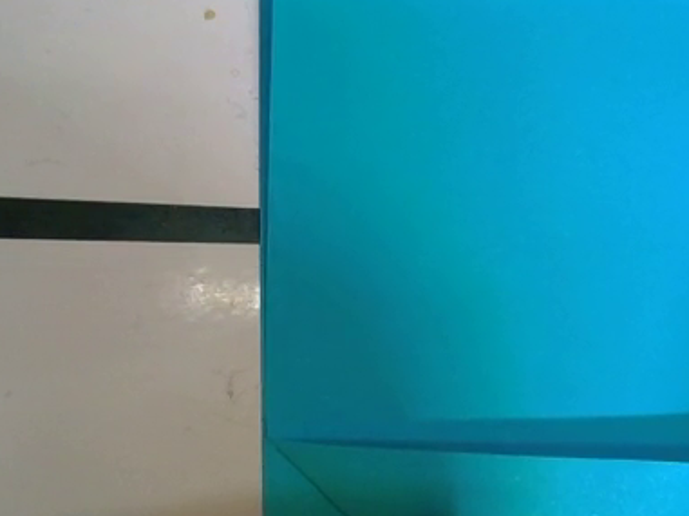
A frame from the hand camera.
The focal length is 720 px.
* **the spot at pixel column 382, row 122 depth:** 8.7 cm
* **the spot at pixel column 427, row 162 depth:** 9.0 cm
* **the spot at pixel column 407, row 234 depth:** 8.9 cm
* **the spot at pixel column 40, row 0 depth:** 7.4 cm
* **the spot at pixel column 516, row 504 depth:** 9.5 cm
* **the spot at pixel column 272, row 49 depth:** 8.3 cm
